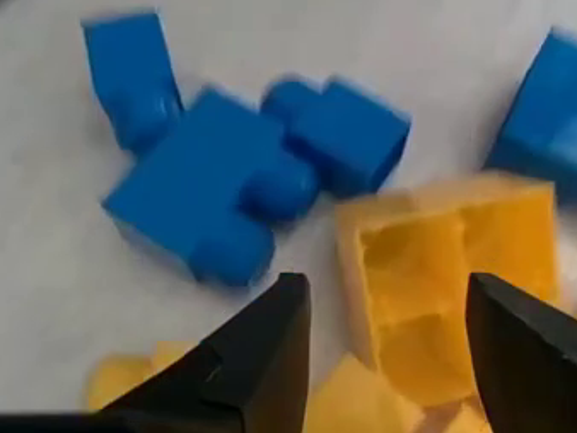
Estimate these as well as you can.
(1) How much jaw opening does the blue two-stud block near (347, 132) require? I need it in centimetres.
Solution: 3.5
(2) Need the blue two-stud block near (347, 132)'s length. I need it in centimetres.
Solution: 5.9
